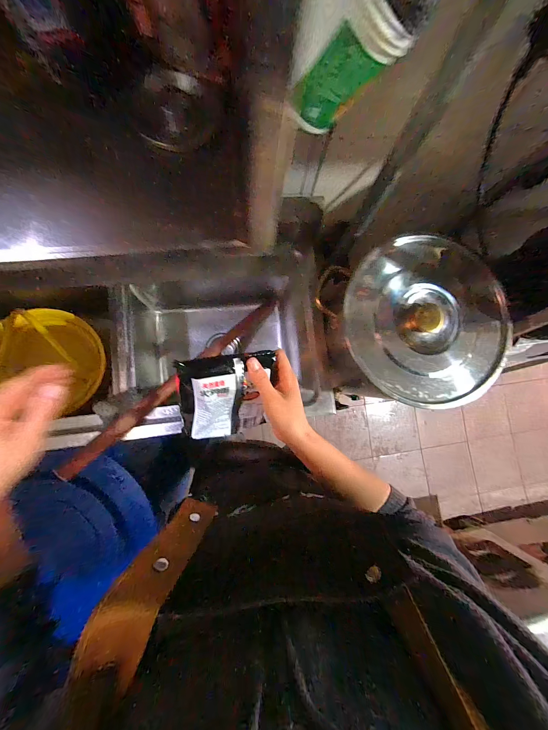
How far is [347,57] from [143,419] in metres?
0.668

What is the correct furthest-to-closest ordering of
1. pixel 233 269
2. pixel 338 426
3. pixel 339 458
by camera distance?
pixel 338 426 > pixel 233 269 > pixel 339 458

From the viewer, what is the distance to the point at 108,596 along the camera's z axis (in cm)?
17.0

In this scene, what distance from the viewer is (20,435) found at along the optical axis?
0.283 metres

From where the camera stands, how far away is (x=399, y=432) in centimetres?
161.8

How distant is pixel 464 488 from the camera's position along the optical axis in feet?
5.876

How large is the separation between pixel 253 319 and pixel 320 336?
0.941 ft

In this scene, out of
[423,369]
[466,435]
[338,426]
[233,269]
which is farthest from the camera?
[466,435]

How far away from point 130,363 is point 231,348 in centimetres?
32.1

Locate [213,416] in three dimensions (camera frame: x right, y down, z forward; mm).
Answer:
(-88, 75, 375)

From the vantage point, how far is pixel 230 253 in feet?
2.578

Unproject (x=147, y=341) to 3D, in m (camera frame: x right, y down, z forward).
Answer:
(-0.394, -0.073, 0.806)

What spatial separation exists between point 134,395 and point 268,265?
1.712 ft

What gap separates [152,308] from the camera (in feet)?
2.613

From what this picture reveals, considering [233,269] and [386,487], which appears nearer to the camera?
[386,487]

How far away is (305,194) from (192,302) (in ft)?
1.496

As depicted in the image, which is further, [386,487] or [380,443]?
[380,443]

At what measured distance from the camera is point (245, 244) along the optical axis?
0.779 m

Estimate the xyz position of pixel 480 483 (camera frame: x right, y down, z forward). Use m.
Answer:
(1.396, 0.804, 1.749)

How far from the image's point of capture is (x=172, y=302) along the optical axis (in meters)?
0.818

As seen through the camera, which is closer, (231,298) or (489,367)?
(489,367)

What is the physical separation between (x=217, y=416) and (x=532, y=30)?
660mm

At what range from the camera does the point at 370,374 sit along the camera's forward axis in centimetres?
51.5
